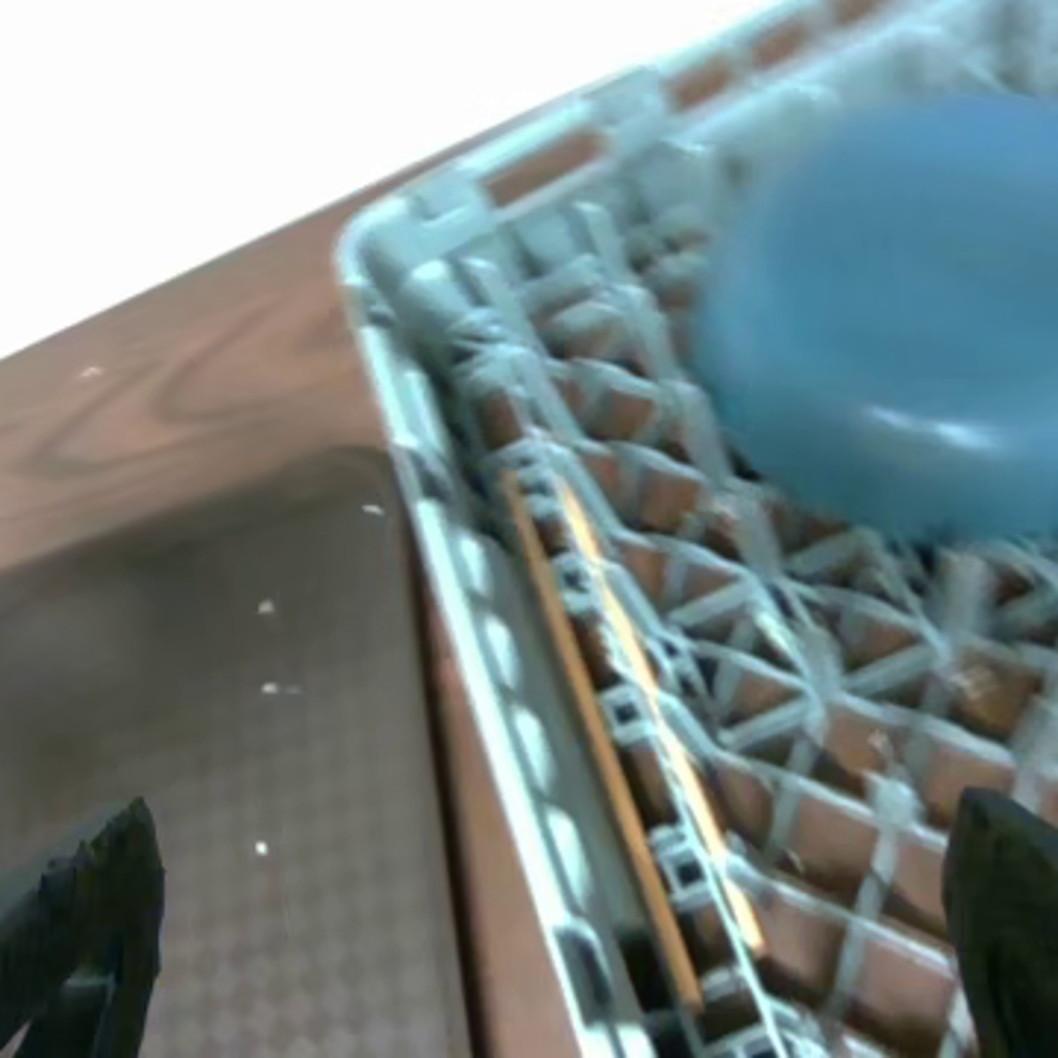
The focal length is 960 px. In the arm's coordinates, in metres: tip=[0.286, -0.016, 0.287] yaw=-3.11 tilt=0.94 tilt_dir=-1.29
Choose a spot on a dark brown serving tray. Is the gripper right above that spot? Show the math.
Dark brown serving tray: pixel (174, 665)
Spot straight below the gripper: (819, 972)
Error right in the picture ≈ -0.307 m
Error up in the picture ≈ 0.144 m
Picture right, in the arm's axes = (cos(yaw), sin(yaw)) = (cos(-3.11), sin(-3.11)) = (-1.000, -0.032)
Picture up, in the arm's axes = (-sin(yaw), cos(yaw)) = (0.032, -1.000)
Move = error right × picture right + error up × picture up = -0.307 × (-1.000, -0.032) + 0.144 × (0.032, -1.000) = (0.312, -0.134) m
Target = tip + move = (0.286, -0.016) + (0.312, -0.134) = (0.598, -0.150) m
Distance to move = √(0.312² + (-0.134)²) = 0.340 m
Lined up (within 0.02 m)? 0.340 ≥ 0.02, so no
